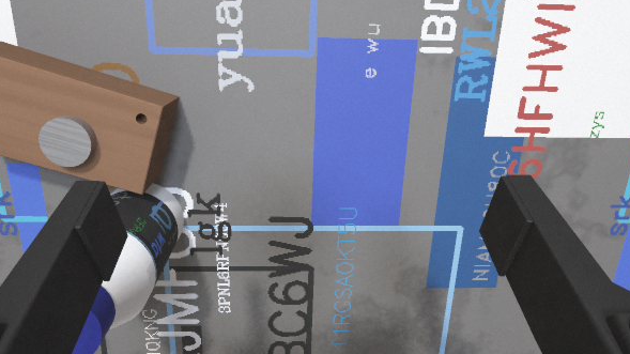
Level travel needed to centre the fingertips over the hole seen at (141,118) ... 0.071 m
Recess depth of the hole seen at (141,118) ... 0.008 m
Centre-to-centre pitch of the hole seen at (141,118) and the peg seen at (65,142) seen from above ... 0.035 m
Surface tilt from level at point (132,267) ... 62°
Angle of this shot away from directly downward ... 20°
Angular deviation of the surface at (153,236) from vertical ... 0°
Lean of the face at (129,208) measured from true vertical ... 0°
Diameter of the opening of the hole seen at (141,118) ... 0.005 m
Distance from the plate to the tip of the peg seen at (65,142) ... 0.006 m
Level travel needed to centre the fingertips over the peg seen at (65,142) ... 0.105 m
